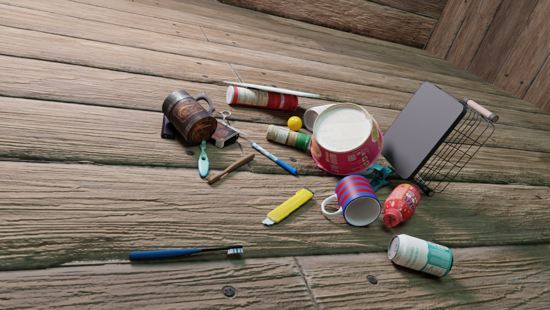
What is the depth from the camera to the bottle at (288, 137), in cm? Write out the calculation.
Edges: (267, 131), (309, 143)
Real span parallel to the image plane ≈ 11.2 cm
Apparent span = sqrt((309 - 267)^2 + (143 - 131)^2) = 44 px
Focal length ≈ 390 px
Depth = focal length * real span / apparent span = 390 * 11.2 / 44 = 99.3 cm
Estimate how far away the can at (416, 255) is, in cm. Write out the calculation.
Edges: (388, 246), (452, 265)
Real span parallel to the image plane ≈ 11.9 cm
Apparent span = sqrt((452 - 388)^2 + (265 - 246)^2) = 67 px
Depth = focal length * real span / apparent span = 390 * 11.9 / 67 = 69.3 cm
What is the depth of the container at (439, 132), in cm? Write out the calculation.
Edges: (467, 97), (405, 179)
Real span parallel to the image plane ≈ 24.7 cm
Apparent span = sqrt((467 - 405)^2 + (179 - 97)^2) = 103 px
Depth = focal length * real span / apparent span = 390 * 24.7 / 103 = 93.5 cm
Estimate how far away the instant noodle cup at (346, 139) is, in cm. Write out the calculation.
Edges: (310, 141), (383, 141)
Real span parallel to the image plane ≈ 17.5 cm
Apparent span = 383 - 310 = 73 px
Depth = focal length * real span / apparent span = 390 * 17.5 / 73 = 93.5 cm
